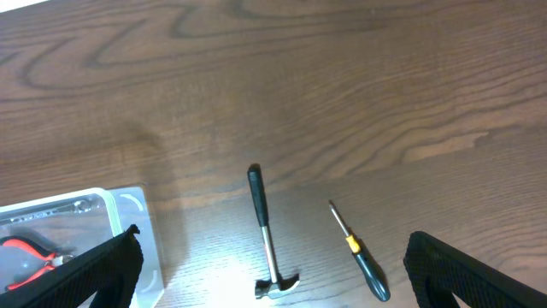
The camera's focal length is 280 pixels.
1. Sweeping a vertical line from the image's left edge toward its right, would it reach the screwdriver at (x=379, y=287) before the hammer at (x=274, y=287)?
no
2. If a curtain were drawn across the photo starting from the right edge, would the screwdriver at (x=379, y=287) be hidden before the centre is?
yes
